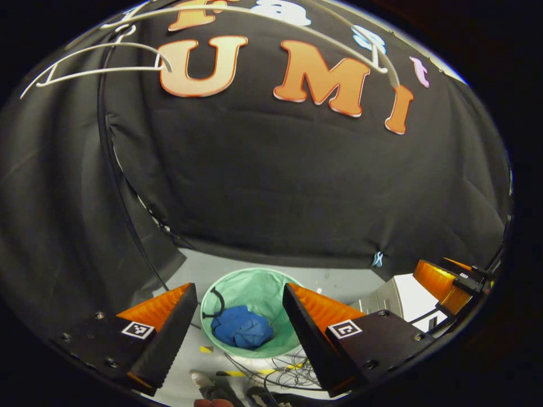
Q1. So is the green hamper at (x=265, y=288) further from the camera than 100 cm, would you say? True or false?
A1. false

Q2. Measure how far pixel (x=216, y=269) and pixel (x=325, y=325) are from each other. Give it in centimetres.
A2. ~99.4 cm

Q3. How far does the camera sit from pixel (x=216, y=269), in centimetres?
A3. ~94.2 cm

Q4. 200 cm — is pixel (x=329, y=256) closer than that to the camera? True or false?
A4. true

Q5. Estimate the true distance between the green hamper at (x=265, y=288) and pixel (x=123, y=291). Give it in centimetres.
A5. ~73.6 cm

